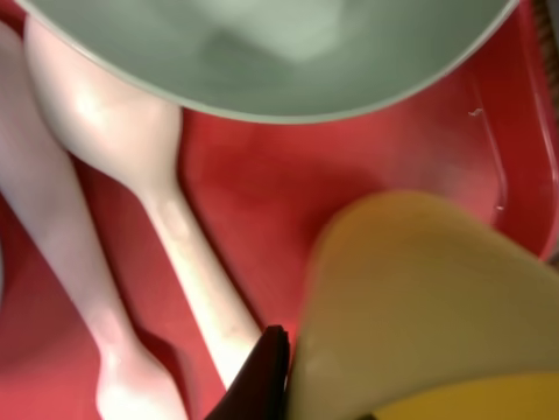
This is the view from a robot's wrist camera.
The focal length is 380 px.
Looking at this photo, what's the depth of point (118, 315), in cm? 12.3 cm
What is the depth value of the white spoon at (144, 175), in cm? 11.0 cm
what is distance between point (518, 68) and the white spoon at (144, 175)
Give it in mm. 122 mm
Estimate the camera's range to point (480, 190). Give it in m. 0.140 m
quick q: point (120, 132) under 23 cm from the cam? yep
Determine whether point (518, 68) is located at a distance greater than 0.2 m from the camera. nope
